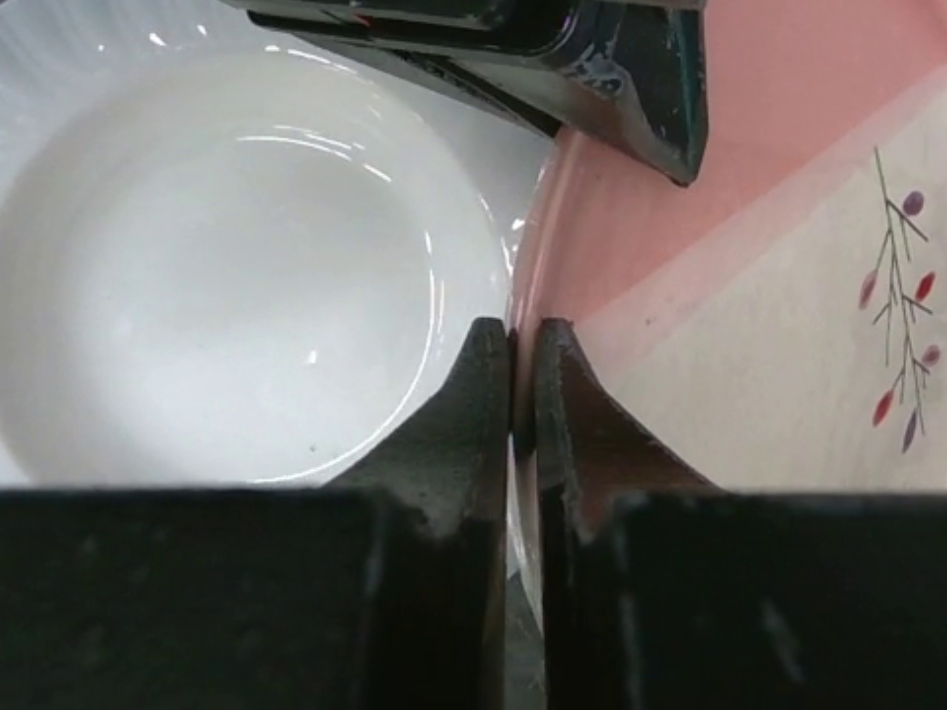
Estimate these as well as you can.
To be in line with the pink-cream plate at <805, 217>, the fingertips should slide 6.7 centimetres to the right.
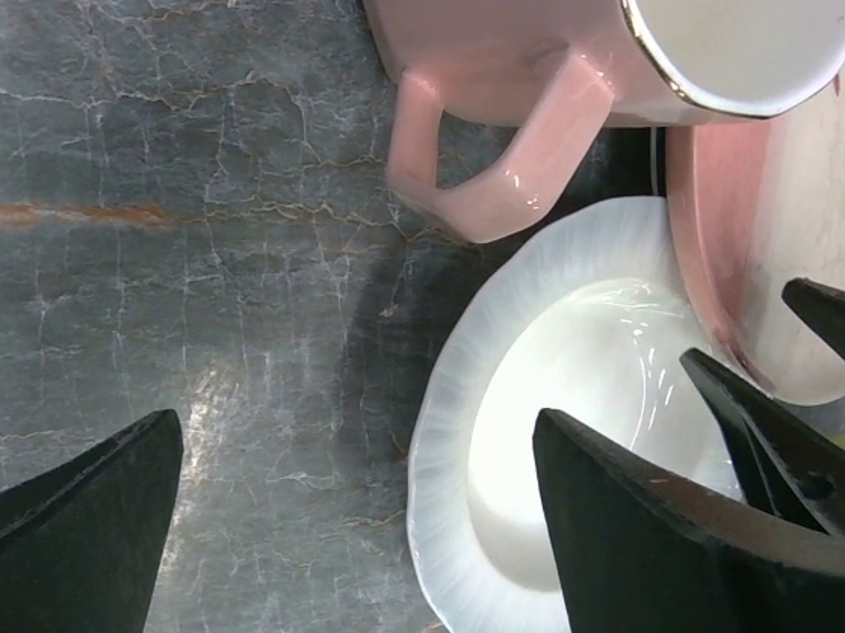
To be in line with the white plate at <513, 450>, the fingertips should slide 6.0 centimetres to the right.
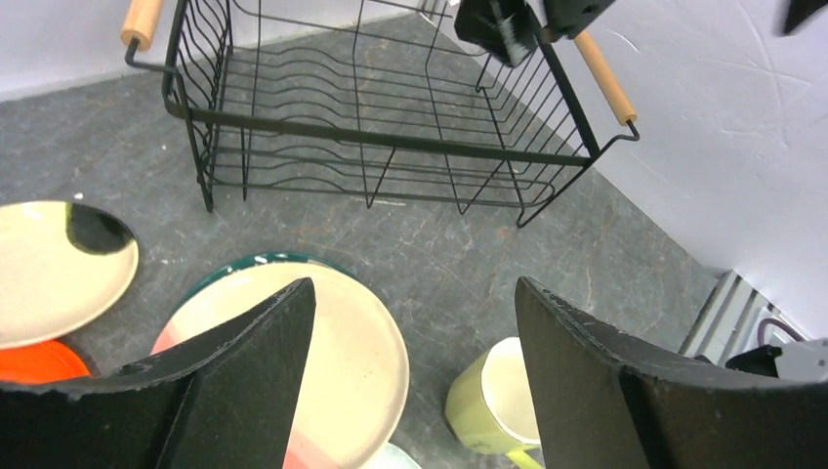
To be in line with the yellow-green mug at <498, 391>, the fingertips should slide 6.5 centimetres to the right.
